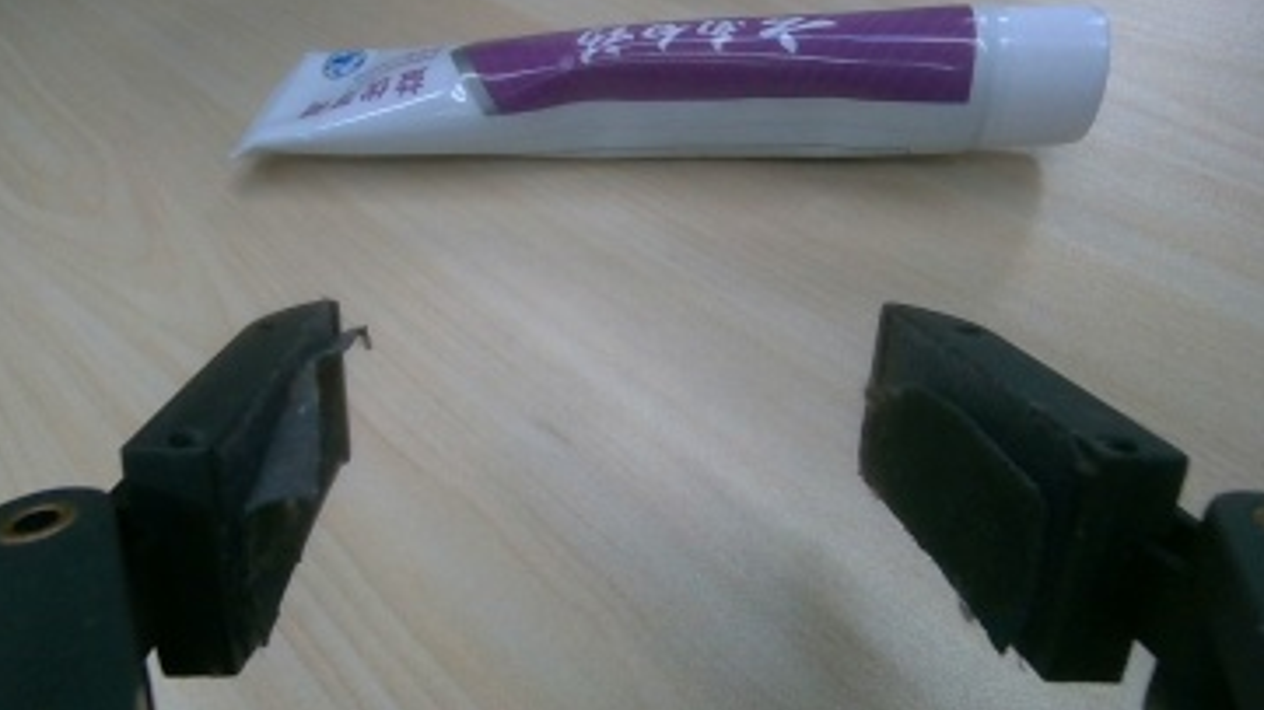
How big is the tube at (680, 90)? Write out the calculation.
Physical size ≈ 19.3 cm
Edge pixels: (269, 107), (1105, 73)
Apparent size = √((1105 − 269)² + (107 − 73)²) = 837 px
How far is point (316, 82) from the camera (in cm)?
20.9
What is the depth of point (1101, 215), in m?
0.159
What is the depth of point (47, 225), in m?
0.216
